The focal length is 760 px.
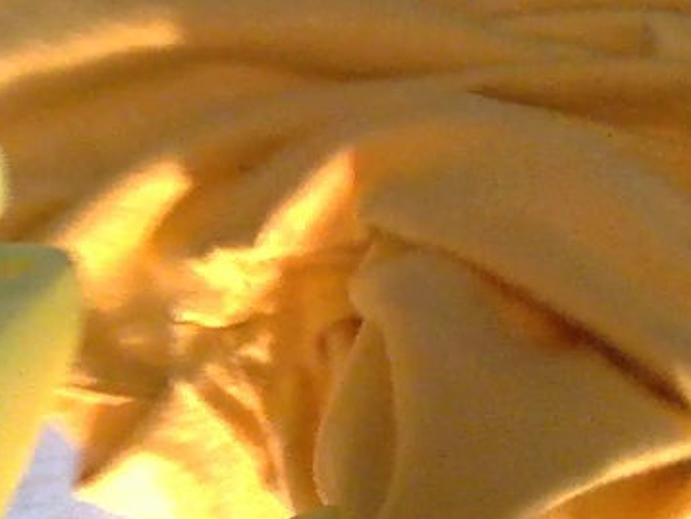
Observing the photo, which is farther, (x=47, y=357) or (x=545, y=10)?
(x=545, y=10)

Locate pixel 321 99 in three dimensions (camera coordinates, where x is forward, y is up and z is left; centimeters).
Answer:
(17.8, 3.8, 0.6)

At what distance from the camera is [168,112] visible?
0.197 metres

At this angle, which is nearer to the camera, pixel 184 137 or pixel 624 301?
pixel 624 301

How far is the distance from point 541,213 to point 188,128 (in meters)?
0.096

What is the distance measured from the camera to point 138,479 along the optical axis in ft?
0.621

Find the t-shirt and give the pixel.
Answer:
[497,319]

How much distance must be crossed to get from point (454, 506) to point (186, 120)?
0.441 feet

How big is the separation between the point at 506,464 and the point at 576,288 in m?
0.036

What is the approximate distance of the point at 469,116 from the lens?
0.145 meters

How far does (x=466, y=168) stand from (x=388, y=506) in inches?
2.78

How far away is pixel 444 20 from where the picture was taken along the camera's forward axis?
0.177m

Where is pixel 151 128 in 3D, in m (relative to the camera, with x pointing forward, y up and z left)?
(0.199, 0.035, 0.051)

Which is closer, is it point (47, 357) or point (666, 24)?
point (47, 357)

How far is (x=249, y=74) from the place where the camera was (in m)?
0.191

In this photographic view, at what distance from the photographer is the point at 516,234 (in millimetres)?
126

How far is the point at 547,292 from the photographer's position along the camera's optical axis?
0.385 feet

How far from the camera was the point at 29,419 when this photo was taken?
9.0 centimetres
